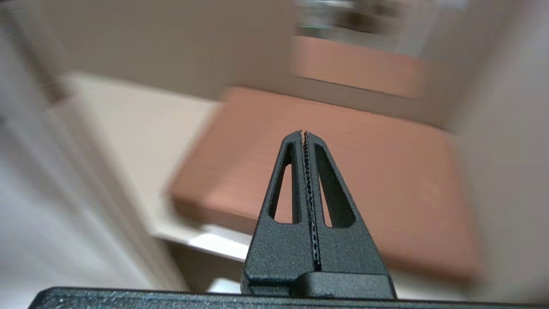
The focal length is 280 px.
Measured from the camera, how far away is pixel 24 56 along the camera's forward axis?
240mm

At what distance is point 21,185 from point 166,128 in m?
0.536

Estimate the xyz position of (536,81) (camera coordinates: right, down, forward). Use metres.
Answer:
(0.481, -0.133, 0.508)

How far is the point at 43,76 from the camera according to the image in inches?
10.19

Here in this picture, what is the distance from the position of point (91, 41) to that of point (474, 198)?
3.904 feet

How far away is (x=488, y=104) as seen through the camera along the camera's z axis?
25.16 inches

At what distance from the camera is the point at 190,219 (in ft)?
2.138

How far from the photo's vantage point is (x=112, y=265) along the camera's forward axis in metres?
0.524

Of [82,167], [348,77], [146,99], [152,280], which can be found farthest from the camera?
[146,99]

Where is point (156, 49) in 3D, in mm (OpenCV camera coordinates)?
(-374, -329, 868)

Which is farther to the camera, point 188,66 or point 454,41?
point 188,66

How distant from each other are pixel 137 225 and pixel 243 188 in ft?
0.761

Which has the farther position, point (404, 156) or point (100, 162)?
point (404, 156)

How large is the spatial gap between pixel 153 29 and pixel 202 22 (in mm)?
170

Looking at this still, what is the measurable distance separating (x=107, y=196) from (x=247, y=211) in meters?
0.277

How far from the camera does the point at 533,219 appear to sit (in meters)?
0.446

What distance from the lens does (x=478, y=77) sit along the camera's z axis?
2.282ft

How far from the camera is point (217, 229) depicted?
0.644 m

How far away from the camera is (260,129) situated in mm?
757

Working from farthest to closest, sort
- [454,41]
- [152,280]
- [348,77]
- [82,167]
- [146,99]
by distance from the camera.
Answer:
[146,99] → [348,77] → [454,41] → [152,280] → [82,167]

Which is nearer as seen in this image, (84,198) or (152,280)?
(84,198)

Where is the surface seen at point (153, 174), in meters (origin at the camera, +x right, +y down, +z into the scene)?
(-0.335, 0.057, 0.759)

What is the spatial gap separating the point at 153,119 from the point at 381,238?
75.3 cm
